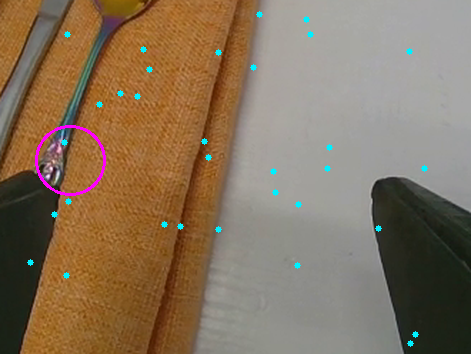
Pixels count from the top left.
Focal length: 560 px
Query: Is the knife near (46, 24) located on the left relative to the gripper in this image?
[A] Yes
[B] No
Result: A
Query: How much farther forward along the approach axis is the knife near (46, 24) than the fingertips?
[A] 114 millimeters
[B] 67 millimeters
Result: A
